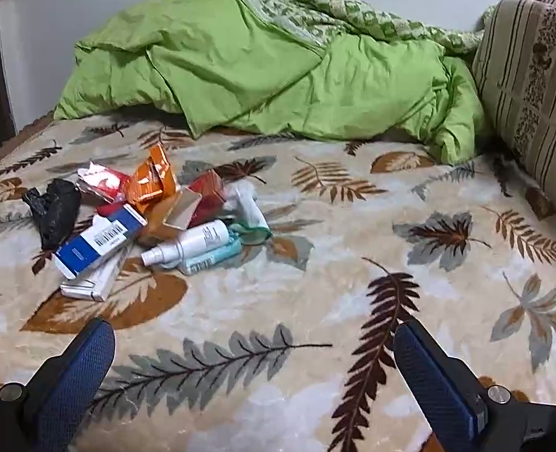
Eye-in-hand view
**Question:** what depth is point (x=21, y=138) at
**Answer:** It's 67.3 centimetres away.

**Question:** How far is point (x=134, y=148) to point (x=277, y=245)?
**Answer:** Best guess: 39.8 centimetres.

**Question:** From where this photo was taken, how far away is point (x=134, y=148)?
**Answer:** It's roughly 62.2 centimetres from the lens.

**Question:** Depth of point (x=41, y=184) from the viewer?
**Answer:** Maybe 49.0 centimetres.

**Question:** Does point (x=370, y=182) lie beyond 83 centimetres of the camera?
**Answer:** no

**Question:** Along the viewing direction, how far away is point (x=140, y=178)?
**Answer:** I'd say 37.7 centimetres.

